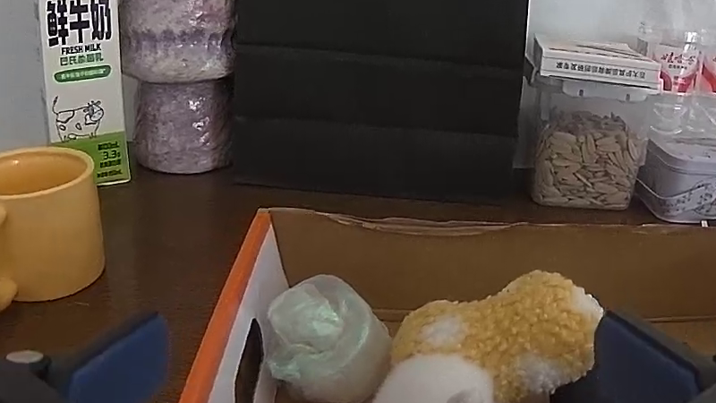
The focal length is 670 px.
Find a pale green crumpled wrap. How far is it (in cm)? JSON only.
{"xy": [328, 336], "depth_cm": 29.8}
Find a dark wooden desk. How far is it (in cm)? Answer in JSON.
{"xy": [172, 215], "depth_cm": 53.2}
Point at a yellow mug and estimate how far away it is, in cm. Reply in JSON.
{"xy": [34, 228], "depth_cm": 37.1}
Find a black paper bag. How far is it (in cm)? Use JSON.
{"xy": [387, 1], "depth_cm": 56.2}
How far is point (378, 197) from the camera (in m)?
0.601
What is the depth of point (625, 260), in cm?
39.4
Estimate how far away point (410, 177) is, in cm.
59.9
